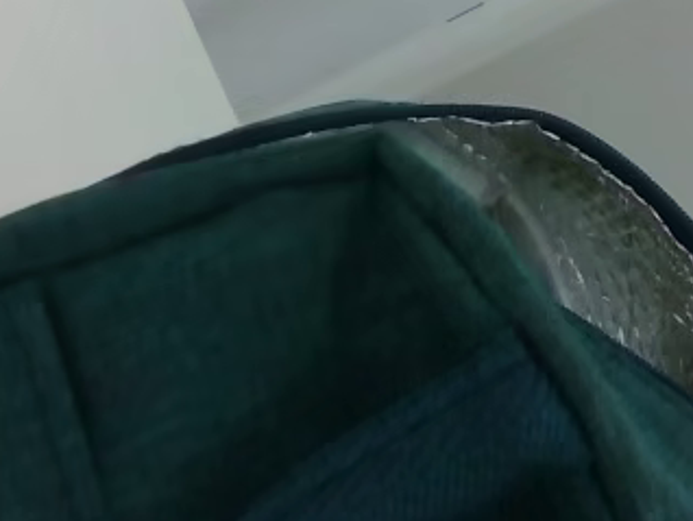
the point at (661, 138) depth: 59 inches
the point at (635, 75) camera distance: 58 inches
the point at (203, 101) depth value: 31 inches
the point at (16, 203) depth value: 20 inches
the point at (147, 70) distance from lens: 28 inches
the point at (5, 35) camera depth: 22 inches
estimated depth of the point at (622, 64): 58 inches
